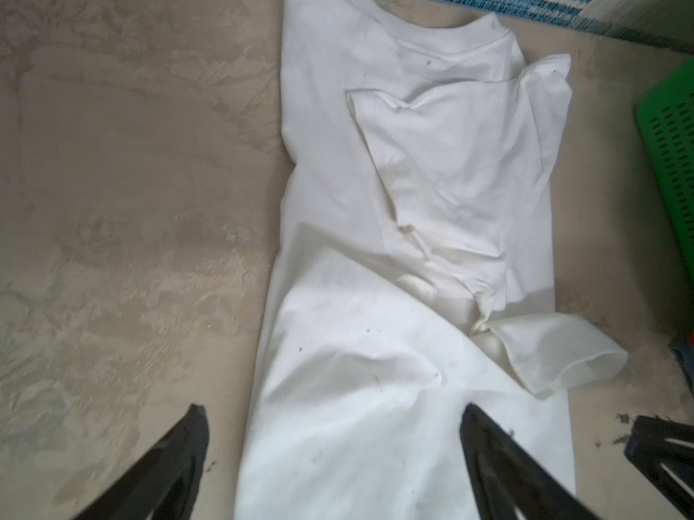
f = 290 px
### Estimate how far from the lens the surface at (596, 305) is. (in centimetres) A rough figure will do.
30 cm

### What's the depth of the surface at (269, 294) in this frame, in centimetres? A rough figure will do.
21 cm

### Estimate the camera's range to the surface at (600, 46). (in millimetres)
359 mm

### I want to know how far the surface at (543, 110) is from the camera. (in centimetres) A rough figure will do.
29 cm

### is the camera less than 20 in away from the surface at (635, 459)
Yes

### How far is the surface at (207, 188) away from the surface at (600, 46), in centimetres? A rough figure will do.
48 cm

